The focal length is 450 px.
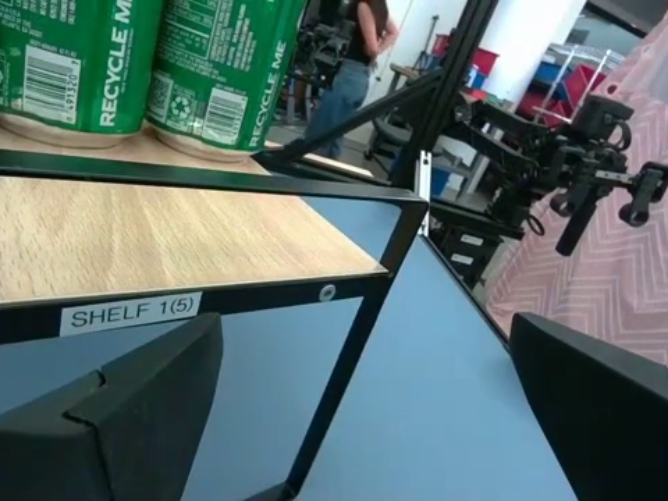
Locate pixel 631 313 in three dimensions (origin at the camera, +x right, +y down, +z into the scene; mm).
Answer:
(1437, 307, 2181)

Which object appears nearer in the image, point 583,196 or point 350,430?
point 350,430

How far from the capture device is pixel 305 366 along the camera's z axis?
396 millimetres

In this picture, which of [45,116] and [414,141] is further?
[414,141]

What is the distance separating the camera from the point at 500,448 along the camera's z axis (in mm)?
398

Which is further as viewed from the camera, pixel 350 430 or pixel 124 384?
pixel 350 430

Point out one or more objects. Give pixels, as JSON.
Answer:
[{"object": "board", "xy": [86, 237]}]

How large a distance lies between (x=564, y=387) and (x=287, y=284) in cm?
9.8

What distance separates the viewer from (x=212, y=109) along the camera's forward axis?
211 mm

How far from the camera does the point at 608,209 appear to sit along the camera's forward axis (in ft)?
7.883

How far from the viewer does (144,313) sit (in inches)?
5.00

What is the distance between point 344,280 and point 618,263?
100.53 inches

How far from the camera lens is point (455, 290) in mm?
663

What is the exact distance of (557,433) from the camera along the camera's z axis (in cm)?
8.9

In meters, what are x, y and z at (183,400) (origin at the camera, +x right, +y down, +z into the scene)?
(-0.028, 0.028, 0.084)

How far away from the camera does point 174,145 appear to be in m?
0.222

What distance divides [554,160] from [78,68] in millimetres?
814

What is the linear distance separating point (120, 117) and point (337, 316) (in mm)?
343
